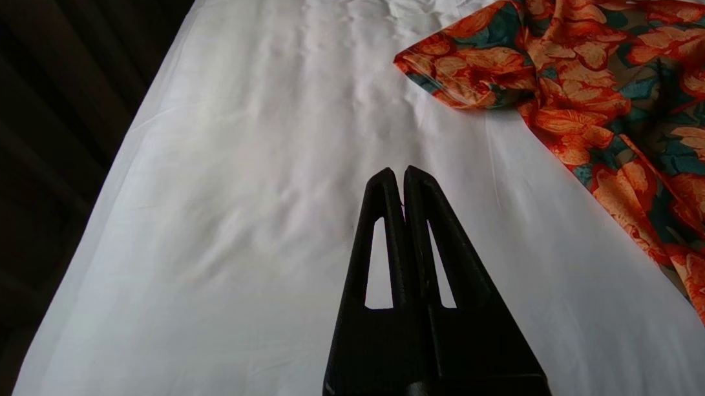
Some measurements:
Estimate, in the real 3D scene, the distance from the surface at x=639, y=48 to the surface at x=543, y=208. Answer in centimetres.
Looks like 26.8 centimetres.
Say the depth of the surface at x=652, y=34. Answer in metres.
The camera is 0.466 metres from the surface at x=652, y=34.
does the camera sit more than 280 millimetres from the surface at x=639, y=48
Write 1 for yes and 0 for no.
1
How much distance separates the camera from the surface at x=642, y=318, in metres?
Its depth is about 0.274 metres.
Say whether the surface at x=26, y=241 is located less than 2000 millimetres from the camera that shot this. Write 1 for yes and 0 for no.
1
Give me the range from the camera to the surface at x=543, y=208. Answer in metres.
It's roughly 0.337 metres from the lens.
